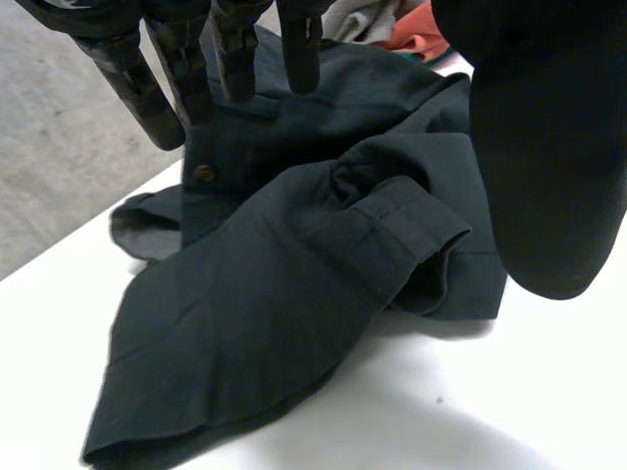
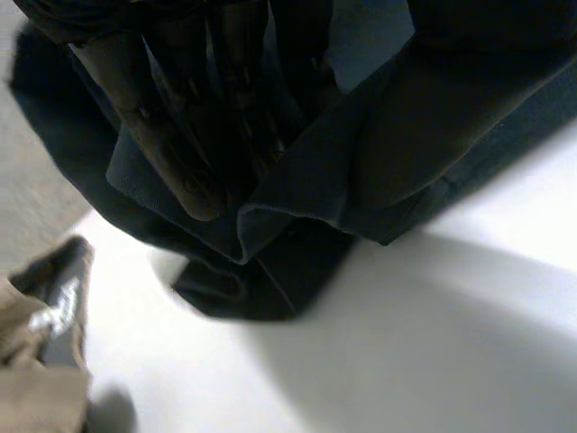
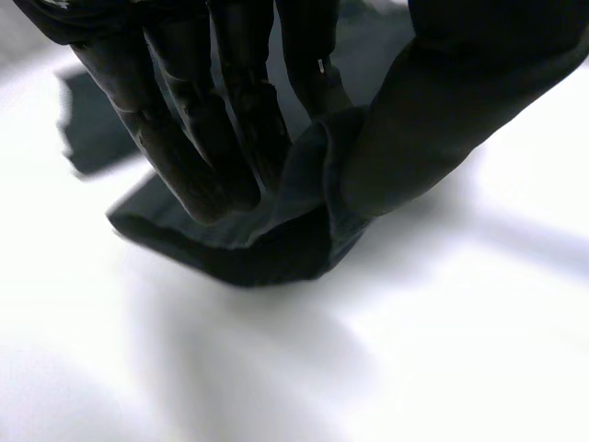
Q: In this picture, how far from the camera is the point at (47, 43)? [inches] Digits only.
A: 24.7
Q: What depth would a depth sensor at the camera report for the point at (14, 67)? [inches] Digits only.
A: 23.8
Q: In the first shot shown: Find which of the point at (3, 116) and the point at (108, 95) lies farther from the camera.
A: point at (108, 95)
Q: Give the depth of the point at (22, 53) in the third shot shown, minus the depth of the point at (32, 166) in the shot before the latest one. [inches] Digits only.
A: 4.0
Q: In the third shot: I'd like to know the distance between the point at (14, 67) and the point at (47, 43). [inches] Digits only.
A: 2.7
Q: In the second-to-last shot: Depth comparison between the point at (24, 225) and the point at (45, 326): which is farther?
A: point at (24, 225)
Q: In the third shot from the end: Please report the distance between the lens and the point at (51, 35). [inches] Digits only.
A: 24.1
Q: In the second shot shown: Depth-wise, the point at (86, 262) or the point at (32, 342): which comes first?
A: point at (32, 342)
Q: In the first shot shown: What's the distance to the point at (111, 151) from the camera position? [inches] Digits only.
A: 27.3
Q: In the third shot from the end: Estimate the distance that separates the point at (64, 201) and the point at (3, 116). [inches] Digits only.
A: 5.8
